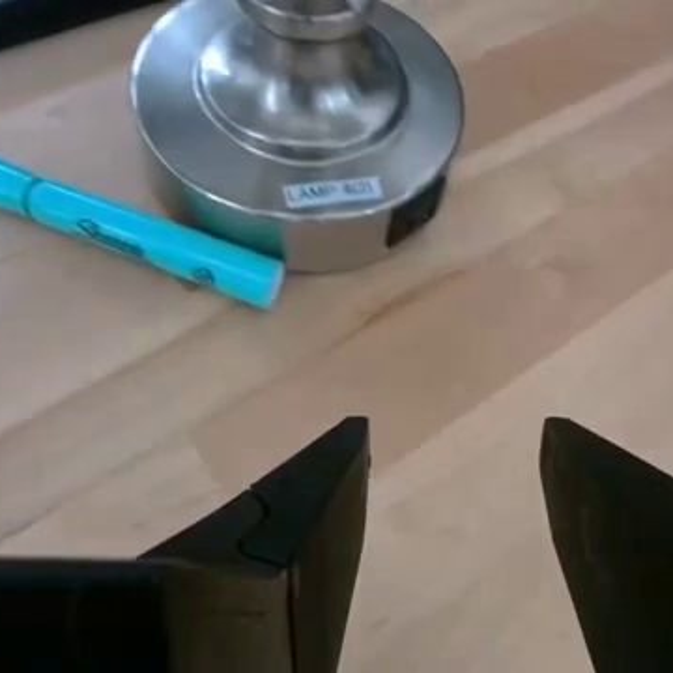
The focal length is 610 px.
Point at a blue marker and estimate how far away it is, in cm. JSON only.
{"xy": [143, 236], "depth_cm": 21.2}
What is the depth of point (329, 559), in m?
0.078
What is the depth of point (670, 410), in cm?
23.3
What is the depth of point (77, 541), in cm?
18.3
